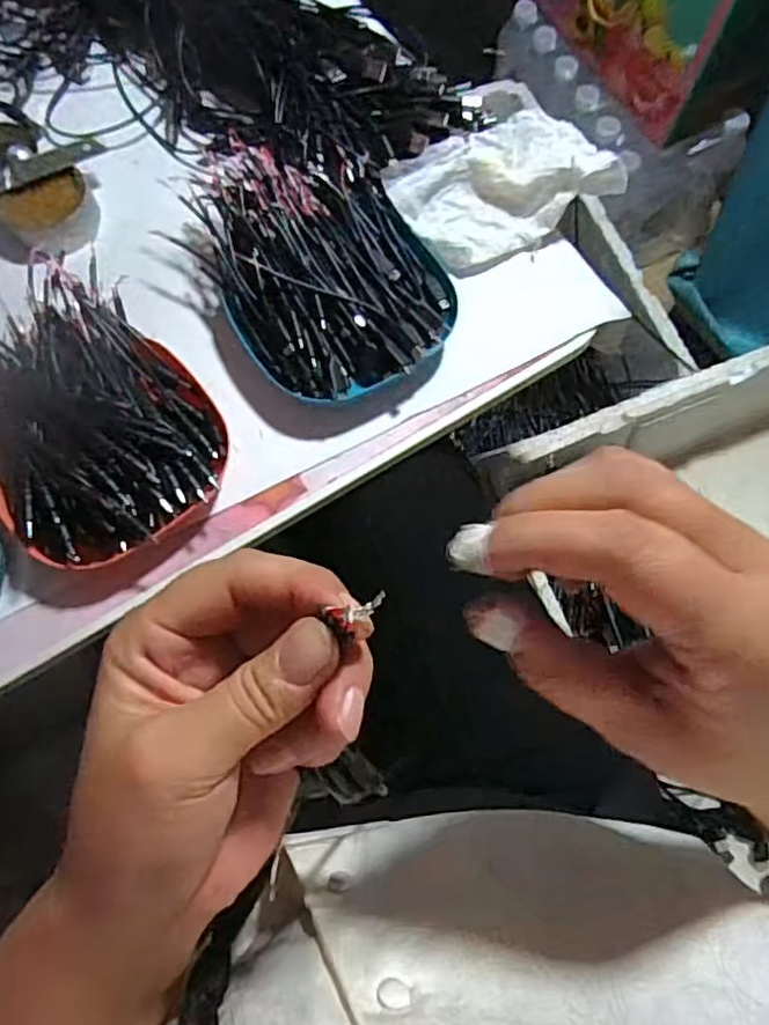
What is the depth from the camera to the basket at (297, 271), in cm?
46.8
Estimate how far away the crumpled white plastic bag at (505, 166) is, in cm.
48.7
